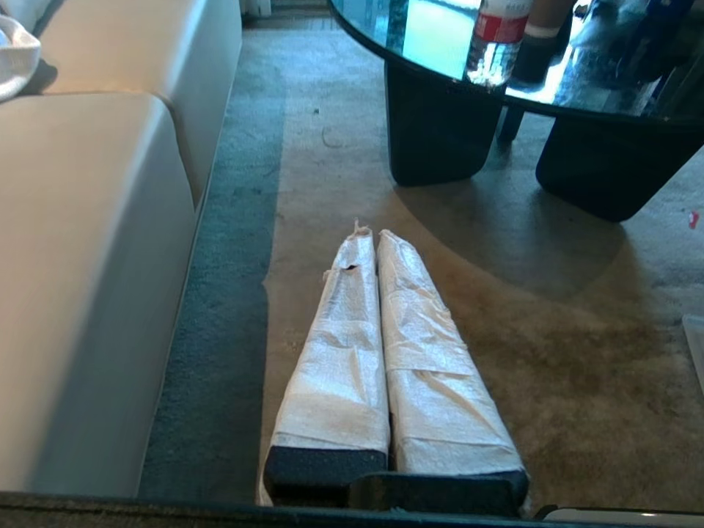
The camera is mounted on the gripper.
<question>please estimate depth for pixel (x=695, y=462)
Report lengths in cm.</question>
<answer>about 79.6 cm</answer>
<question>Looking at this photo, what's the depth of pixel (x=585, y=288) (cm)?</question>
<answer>about 102.7 cm</answer>
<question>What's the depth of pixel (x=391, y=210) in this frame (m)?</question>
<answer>about 1.161 m</answer>
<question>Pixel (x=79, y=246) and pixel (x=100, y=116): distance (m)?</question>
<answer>about 0.251 m</answer>
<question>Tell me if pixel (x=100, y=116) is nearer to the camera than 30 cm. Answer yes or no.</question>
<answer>no</answer>
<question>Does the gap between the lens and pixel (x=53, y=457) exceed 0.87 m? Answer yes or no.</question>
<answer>no</answer>
